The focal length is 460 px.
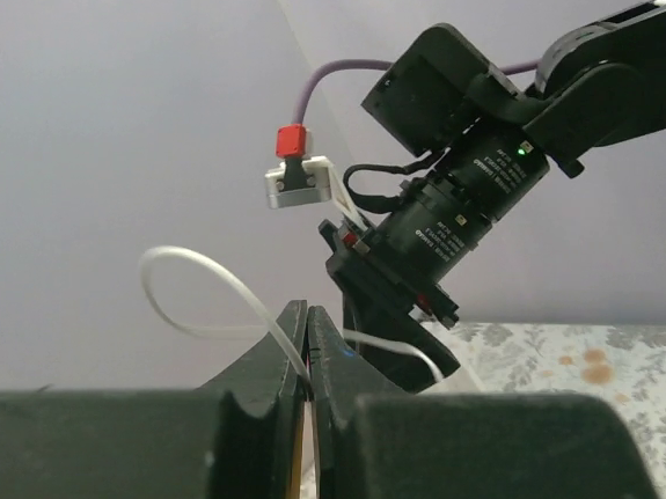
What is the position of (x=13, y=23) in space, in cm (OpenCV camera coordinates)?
(-39.8, -28.1, 54.6)

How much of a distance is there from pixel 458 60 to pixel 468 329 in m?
0.697

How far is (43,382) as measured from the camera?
1.721ft

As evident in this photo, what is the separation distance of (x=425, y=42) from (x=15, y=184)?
51.3 centimetres

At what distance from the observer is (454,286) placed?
93.3 cm

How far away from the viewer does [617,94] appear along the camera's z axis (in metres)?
0.235

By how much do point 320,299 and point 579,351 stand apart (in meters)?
0.427

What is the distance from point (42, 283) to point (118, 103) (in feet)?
0.874

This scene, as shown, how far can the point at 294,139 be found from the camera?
0.940 feet

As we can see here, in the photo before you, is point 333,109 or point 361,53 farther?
point 333,109

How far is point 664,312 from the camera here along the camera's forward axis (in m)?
0.702

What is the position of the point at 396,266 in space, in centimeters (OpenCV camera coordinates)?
(3.8, 1.1, 27.9)

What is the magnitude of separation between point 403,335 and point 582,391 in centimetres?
49.8

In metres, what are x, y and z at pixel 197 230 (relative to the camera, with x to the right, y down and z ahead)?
(-0.207, -0.028, 0.684)

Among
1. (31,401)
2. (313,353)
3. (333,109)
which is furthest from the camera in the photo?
(333,109)

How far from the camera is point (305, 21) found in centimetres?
82.0

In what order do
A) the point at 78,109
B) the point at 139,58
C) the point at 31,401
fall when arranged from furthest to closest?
the point at 139,58 → the point at 78,109 → the point at 31,401

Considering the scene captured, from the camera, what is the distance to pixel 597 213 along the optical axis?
690mm

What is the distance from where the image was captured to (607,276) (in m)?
0.729

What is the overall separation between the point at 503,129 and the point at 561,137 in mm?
35

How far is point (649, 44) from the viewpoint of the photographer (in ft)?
0.758

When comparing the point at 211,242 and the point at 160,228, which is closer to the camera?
the point at 160,228

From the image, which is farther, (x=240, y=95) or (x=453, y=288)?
(x=453, y=288)
